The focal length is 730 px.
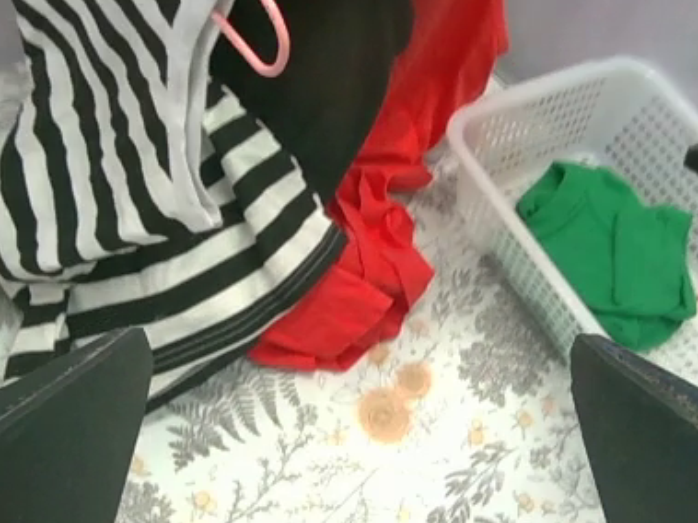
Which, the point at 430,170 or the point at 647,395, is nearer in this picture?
the point at 647,395

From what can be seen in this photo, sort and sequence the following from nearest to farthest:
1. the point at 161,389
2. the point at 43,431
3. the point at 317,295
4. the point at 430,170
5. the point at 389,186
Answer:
the point at 43,431 < the point at 161,389 < the point at 317,295 < the point at 389,186 < the point at 430,170

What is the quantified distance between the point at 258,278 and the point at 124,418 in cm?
40.0

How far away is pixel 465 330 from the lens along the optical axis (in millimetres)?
634

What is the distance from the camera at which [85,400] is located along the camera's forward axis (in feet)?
0.389

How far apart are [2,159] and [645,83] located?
0.582 meters

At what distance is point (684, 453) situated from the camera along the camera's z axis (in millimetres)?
97

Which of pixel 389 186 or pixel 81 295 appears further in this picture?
pixel 389 186

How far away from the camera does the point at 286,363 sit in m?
0.569

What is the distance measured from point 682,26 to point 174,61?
0.527m

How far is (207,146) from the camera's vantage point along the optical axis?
0.538 meters

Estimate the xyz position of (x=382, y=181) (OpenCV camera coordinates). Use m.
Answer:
(0.029, -0.070, 0.631)

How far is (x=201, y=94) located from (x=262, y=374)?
27.5 cm

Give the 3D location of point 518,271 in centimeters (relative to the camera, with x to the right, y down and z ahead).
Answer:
(14.7, 0.9, 62.3)

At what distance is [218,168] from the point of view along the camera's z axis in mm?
550

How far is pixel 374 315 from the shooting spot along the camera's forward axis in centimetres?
56.1

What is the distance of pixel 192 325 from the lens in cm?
51.0

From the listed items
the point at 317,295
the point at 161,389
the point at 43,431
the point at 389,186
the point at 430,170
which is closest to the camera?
the point at 43,431

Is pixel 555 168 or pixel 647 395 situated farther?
pixel 555 168

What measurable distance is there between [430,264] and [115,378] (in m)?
0.542

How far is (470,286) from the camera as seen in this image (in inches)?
25.94

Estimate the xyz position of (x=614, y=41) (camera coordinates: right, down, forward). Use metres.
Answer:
(0.272, -0.226, 0.731)

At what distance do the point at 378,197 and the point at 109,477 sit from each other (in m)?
0.517
